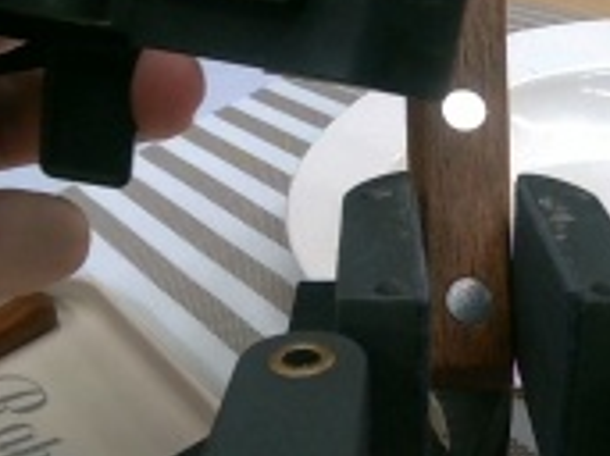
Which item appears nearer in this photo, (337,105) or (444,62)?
(444,62)

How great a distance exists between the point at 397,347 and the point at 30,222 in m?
0.101

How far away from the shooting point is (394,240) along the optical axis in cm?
8.7

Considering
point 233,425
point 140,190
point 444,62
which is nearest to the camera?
point 233,425

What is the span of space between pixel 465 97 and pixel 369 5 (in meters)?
0.021

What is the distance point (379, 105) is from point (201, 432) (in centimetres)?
15.0

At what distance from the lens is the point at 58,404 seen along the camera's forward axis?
0.862ft

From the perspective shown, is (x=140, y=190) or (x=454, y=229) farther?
(x=140, y=190)

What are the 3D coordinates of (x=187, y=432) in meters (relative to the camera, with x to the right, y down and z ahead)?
(-0.034, 0.062, 0.236)

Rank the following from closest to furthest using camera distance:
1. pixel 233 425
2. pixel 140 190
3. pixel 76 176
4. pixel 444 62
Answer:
1. pixel 233 425
2. pixel 444 62
3. pixel 76 176
4. pixel 140 190

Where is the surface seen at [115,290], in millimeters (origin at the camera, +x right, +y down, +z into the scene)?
(-72, 25, 312)

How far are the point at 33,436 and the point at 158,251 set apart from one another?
3.81 inches

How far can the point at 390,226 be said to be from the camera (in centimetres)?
9.0

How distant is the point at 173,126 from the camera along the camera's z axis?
153mm

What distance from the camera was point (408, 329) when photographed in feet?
0.251

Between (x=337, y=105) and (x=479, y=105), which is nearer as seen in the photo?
(x=479, y=105)

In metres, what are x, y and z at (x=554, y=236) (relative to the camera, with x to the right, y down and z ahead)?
(0.029, 0.001, 0.086)

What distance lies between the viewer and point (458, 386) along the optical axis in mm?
95

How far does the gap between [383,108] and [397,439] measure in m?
0.245

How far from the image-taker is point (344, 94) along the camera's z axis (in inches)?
16.04

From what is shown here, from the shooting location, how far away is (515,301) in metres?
0.095

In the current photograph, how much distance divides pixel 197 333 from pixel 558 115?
167mm

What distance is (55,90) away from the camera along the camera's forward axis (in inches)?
5.80
